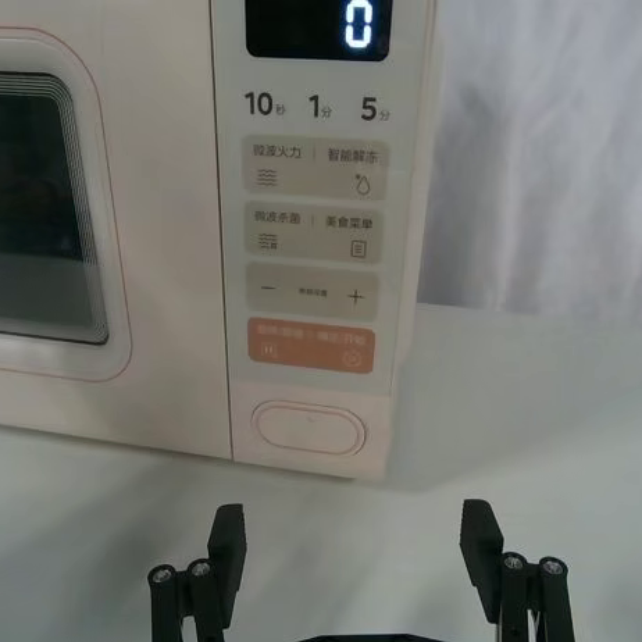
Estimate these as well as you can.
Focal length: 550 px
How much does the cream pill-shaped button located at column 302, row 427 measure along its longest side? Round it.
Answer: 2 in
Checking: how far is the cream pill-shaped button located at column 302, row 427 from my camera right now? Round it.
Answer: 11 in
